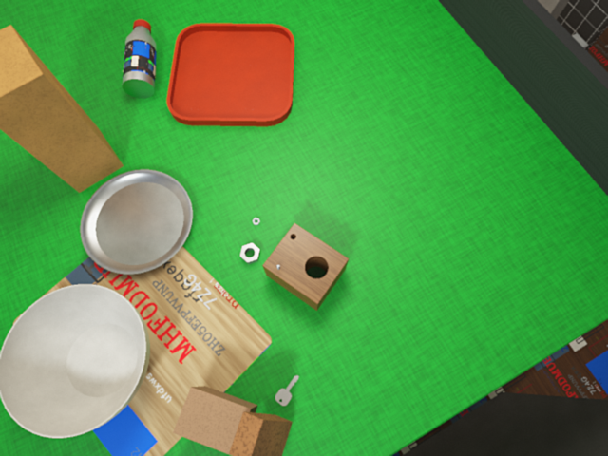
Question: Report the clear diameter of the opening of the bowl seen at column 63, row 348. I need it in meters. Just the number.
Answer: 0.173

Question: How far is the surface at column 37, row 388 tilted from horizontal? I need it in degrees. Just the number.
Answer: 58

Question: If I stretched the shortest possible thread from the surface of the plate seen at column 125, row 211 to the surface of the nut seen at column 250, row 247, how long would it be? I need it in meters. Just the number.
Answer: 0.083

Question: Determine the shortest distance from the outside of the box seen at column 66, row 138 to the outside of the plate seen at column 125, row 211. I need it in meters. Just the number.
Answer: 0.019

